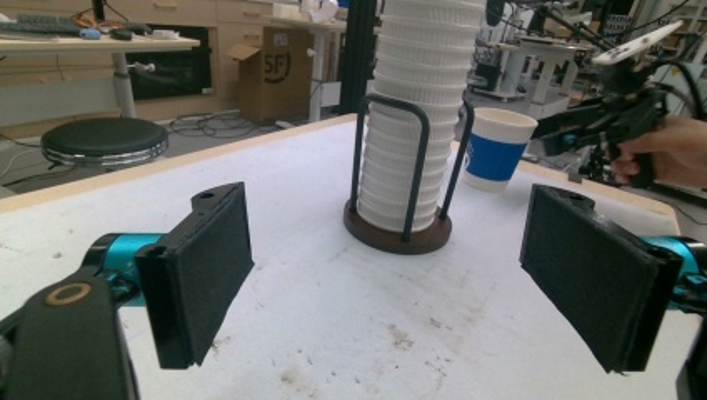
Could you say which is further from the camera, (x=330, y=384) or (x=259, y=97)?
(x=259, y=97)

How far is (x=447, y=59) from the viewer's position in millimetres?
266

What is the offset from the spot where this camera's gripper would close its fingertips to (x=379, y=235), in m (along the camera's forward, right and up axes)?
(0.211, 0.013, -0.025)

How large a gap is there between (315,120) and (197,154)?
196.7cm

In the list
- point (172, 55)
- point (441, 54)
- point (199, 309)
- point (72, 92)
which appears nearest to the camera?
point (199, 309)

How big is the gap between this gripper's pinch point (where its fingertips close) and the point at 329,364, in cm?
13.7

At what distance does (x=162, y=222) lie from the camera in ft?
1.064

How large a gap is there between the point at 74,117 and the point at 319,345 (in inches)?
77.35

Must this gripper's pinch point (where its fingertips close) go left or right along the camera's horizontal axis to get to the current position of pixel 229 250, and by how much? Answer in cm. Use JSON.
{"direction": "left", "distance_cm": 4.0}

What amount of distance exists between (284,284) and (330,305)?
0.041 m

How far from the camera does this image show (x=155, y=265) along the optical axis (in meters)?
0.065

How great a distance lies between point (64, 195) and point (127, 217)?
8.0 cm

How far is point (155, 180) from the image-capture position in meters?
0.393

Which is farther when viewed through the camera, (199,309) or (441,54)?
(441,54)

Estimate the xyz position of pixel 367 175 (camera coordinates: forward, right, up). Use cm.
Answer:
(33.0, 1.3, 2.2)

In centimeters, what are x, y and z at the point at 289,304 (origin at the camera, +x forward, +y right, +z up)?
(25.4, -4.5, -7.3)

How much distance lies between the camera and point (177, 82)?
97.63 inches

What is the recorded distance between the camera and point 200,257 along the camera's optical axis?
0.243 ft

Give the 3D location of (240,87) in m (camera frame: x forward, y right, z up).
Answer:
(2.639, -0.824, 0.820)

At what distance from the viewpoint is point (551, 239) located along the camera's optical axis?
91 mm

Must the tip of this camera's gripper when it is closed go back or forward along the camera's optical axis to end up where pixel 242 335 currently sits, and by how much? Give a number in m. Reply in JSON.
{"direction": "forward", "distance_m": 0.113}

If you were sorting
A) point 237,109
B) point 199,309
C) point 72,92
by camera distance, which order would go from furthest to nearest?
1. point 237,109
2. point 72,92
3. point 199,309

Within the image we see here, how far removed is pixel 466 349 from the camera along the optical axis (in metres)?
0.235

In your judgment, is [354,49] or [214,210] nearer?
[214,210]

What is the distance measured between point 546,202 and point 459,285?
0.212m

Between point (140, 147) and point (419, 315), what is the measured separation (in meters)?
1.050

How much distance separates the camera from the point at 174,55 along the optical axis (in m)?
2.393
